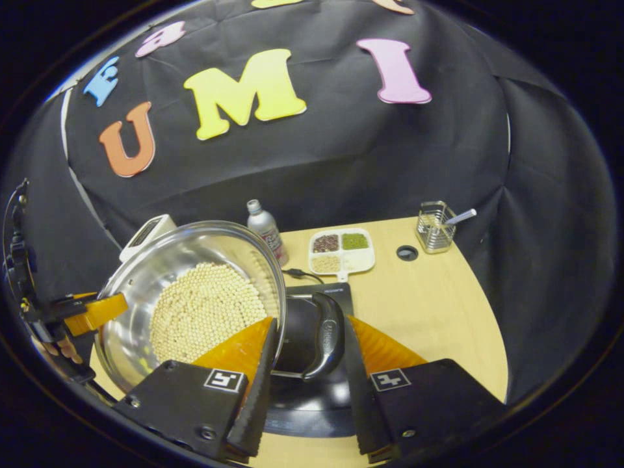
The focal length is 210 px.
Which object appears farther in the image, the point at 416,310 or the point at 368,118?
the point at 368,118

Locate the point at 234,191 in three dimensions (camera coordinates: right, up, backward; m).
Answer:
(-0.261, 0.165, -0.659)

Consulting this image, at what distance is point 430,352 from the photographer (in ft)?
0.848

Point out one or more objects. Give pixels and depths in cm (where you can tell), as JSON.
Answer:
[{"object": "wire holder", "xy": [434, 227]}, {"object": "pot", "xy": [160, 273], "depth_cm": 22.4}, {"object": "small bottle", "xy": [266, 230], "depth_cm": 45.2}, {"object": "black induction cooktop", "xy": [311, 396]}]

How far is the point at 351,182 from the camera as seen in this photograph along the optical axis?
0.646m

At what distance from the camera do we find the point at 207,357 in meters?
0.078

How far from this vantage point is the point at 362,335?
10.9 cm

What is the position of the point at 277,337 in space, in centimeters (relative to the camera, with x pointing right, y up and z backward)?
(-2.2, -7.6, -11.9)

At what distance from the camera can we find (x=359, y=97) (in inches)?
18.23

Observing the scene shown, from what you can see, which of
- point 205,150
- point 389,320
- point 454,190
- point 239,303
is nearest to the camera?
point 239,303

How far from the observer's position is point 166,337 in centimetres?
17.4

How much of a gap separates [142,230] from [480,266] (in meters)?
1.411

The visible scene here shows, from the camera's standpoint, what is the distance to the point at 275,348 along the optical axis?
0.344ft

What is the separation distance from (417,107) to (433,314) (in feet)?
2.052

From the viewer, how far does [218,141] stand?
54.7cm

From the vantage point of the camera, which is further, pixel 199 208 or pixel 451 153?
pixel 199 208

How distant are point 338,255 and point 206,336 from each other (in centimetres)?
38.0

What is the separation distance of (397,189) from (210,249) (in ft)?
2.027
